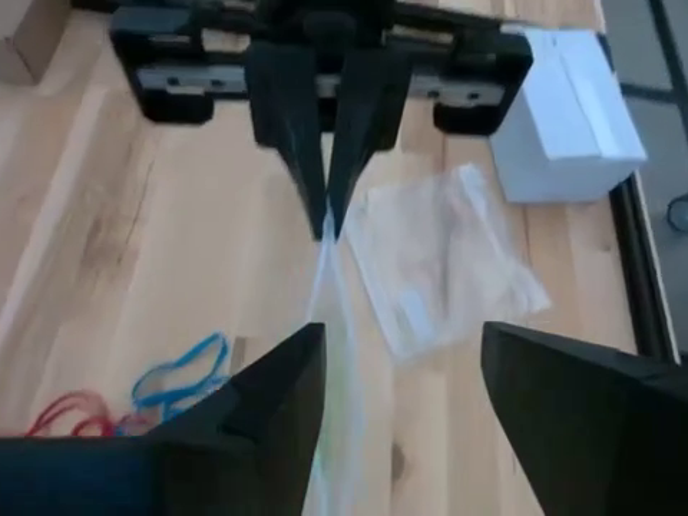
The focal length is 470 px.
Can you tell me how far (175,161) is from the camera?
43.3cm

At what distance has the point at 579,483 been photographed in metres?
0.066

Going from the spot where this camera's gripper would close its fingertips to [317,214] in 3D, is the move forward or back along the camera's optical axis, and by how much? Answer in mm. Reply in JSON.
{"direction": "forward", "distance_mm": 71}

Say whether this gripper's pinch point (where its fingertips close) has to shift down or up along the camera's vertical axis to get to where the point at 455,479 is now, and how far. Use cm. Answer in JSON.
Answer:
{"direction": "down", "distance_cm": 15.1}

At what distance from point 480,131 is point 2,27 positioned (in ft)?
1.374

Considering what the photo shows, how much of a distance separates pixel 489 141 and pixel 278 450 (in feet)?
1.551

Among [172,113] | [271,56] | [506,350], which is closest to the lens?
[506,350]

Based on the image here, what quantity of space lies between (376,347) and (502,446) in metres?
0.127

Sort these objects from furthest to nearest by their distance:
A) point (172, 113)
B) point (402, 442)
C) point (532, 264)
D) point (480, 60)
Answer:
point (532, 264) > point (402, 442) > point (172, 113) > point (480, 60)

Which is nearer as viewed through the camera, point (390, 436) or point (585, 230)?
point (390, 436)

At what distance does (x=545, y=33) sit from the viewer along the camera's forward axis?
0.450m

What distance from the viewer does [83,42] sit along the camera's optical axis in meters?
0.474

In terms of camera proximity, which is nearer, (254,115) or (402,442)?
(254,115)

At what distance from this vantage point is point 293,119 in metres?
0.188

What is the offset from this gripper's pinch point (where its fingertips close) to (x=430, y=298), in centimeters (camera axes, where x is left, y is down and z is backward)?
(-6.3, 1.7, -29.9)

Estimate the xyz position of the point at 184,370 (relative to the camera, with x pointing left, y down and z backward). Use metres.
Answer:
(0.122, 0.086, -0.359)

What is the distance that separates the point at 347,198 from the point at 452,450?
0.262 meters

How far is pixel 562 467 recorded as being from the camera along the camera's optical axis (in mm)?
71

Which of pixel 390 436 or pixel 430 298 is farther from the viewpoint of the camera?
pixel 430 298

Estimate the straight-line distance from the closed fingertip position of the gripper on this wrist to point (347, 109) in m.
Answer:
0.117

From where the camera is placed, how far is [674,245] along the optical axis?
4.418ft

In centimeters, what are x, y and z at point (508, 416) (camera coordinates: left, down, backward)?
(-3.3, 3.2, -9.1)

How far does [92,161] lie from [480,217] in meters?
0.362

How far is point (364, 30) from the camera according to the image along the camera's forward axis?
0.679 feet

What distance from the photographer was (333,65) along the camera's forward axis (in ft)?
0.685

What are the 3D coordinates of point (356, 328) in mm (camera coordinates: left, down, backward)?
(-11, 60, -389)

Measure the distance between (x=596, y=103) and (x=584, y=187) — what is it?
3.02 inches
